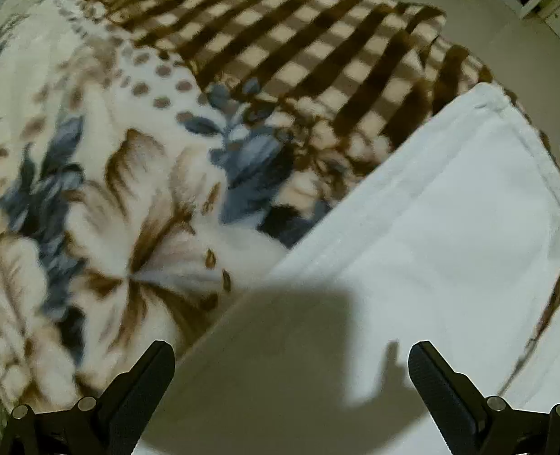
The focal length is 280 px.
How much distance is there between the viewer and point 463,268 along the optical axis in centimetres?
13.6

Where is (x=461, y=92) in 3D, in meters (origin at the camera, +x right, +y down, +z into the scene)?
(0.133, -0.108, 0.160)

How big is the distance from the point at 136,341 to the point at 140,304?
0.071ft

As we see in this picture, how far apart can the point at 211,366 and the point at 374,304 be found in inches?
3.51

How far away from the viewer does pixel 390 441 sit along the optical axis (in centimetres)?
12.0

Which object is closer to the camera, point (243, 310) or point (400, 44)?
point (243, 310)

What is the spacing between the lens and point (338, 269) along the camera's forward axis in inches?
5.22

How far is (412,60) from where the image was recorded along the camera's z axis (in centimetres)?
16.1

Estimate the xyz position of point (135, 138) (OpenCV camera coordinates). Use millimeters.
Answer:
(-88, -57, 148)

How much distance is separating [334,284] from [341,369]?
4.5cm

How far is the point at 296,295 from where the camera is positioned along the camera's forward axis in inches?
5.13

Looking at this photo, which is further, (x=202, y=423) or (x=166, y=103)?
(x=166, y=103)

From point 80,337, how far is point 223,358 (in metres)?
0.094

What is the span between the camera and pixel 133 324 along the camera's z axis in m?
0.132

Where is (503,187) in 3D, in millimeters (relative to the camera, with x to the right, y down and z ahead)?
(151, -34, 145)

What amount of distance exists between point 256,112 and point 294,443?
189 mm

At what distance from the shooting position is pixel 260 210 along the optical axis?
14.3 cm

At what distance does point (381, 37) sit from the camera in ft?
0.541

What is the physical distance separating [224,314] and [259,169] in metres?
0.078

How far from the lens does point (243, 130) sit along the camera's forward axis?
0.492 feet
